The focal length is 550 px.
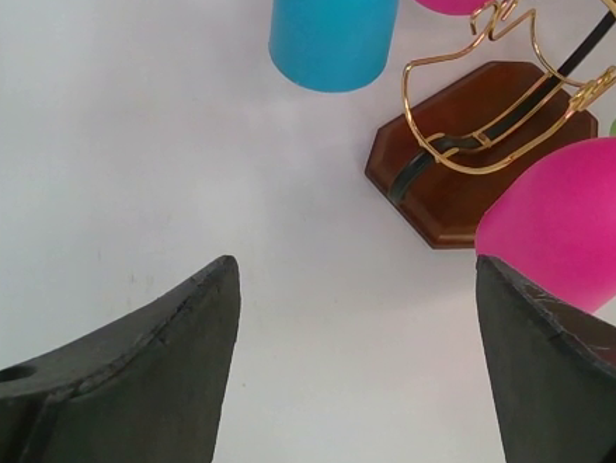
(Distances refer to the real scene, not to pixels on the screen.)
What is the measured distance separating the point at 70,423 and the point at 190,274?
363 mm

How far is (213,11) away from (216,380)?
493mm

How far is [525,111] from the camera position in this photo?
46.0 centimetres

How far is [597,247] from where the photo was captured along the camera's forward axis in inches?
9.52

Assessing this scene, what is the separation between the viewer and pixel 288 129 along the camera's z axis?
0.485 meters

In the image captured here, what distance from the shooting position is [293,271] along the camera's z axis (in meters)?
0.427

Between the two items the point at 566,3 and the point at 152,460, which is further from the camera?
the point at 566,3

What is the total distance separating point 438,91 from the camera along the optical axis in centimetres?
50.5

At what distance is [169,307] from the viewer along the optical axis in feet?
0.359

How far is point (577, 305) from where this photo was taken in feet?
0.877

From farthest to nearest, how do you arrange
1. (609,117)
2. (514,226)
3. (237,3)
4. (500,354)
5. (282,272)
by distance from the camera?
(237,3)
(609,117)
(282,272)
(514,226)
(500,354)

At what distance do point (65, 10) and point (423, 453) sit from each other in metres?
0.513

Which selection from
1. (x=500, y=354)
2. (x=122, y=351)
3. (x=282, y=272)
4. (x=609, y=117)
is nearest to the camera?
(x=122, y=351)

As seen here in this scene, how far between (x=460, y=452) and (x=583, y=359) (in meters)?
0.329

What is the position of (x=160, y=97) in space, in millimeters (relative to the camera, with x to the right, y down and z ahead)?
(-131, -121, 498)

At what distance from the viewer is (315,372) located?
0.395m

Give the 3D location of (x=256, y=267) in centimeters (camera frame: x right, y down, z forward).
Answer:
(-3.9, 2.7, 42.8)

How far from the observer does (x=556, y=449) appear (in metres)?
0.088

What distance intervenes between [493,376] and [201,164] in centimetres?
37.4

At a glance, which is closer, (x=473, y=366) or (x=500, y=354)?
(x=500, y=354)

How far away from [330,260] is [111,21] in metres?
0.325

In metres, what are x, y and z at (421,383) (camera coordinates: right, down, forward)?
(0.082, 0.109, 0.391)

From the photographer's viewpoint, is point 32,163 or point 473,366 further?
point 32,163
